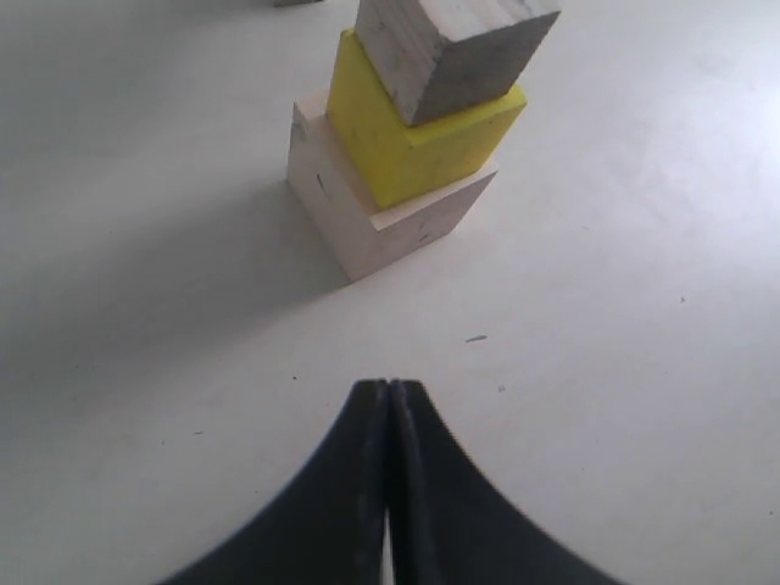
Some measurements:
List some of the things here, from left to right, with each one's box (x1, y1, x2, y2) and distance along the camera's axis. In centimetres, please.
- light wooden block: [288, 93, 497, 280]; 30.6 cm
- yellow block: [327, 29, 526, 208]; 25.0 cm
- light wooden block: [356, 0, 559, 126]; 20.3 cm

